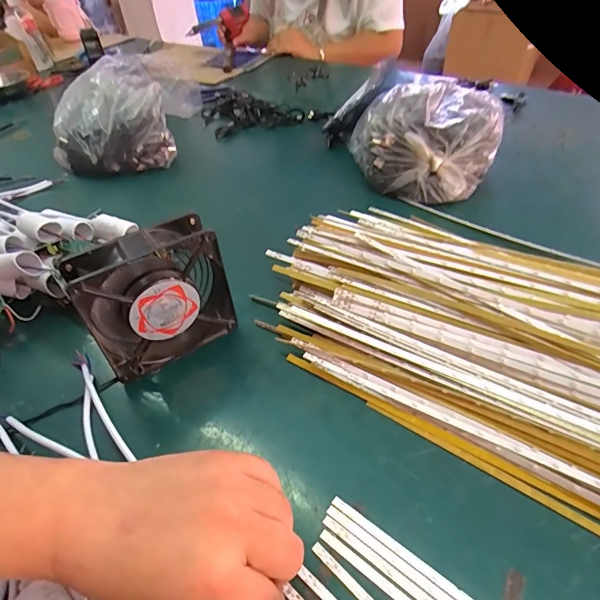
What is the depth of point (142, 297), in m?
0.357
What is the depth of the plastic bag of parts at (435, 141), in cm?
58.2
